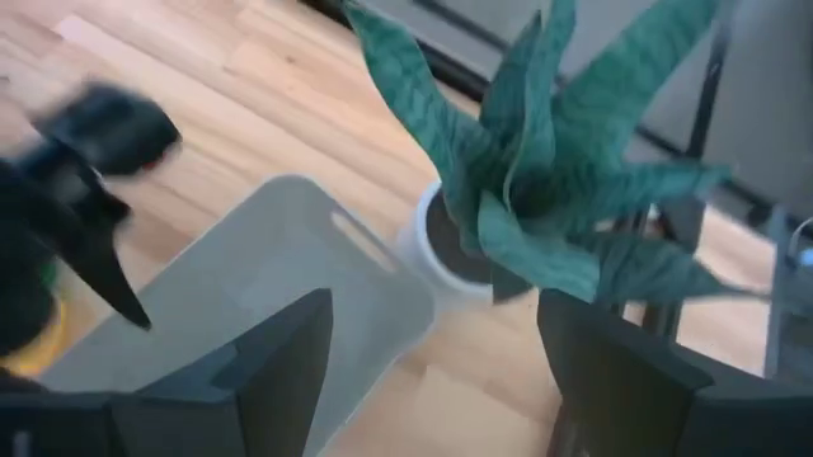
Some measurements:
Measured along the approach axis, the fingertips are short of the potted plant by 11.3 centimeters.
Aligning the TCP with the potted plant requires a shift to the right.
